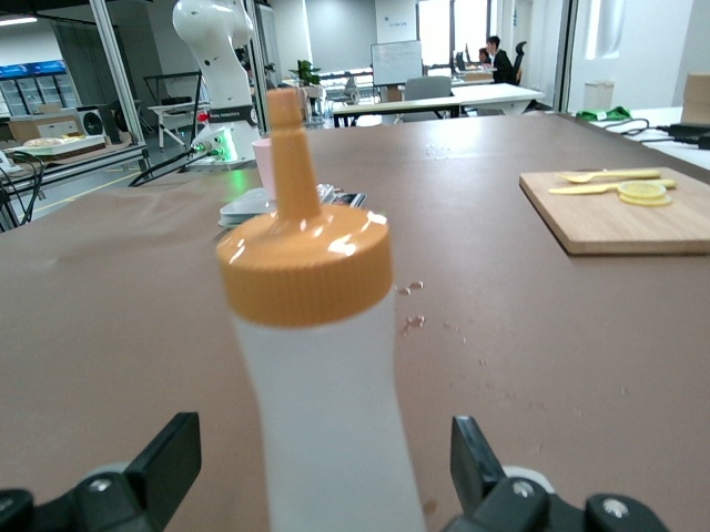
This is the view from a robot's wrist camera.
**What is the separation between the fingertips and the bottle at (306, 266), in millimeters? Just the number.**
82

